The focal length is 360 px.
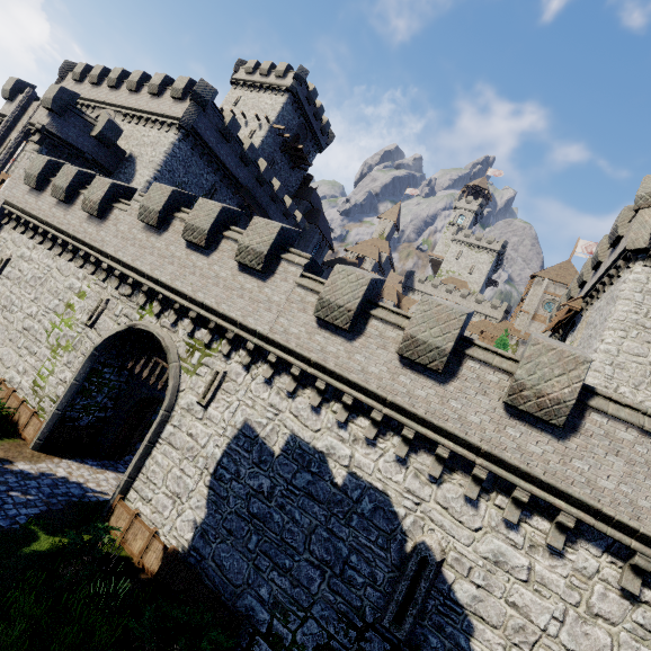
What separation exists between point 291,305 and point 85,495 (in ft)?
35.1

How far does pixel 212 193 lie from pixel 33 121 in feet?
43.6

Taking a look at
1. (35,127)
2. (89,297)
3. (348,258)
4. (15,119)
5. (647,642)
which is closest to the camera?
(647,642)

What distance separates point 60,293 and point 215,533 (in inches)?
541

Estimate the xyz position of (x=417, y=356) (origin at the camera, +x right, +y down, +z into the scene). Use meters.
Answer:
(2.59, 0.87, 10.11)

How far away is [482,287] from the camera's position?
254ft

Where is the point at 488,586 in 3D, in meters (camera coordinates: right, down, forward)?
(3.96, 6.33, 8.77)

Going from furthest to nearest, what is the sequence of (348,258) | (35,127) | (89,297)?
(348,258) > (35,127) > (89,297)

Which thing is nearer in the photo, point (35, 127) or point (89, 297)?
point (89, 297)

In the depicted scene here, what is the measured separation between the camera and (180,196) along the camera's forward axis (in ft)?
51.9

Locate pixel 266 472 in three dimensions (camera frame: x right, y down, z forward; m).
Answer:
(-1.85, 4.64, 11.46)

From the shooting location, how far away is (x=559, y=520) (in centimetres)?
839

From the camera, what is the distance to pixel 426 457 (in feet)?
33.0

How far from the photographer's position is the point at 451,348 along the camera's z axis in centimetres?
969

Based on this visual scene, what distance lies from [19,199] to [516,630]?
93.1ft

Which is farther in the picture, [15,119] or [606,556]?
[15,119]

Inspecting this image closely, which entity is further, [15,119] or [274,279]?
[15,119]

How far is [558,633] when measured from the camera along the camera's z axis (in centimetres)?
811

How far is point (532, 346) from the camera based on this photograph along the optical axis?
9036 mm

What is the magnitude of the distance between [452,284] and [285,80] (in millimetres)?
47519

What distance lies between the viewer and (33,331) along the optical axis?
17.3m

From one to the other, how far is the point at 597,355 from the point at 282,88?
44226 millimetres

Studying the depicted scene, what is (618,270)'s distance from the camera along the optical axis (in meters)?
18.5
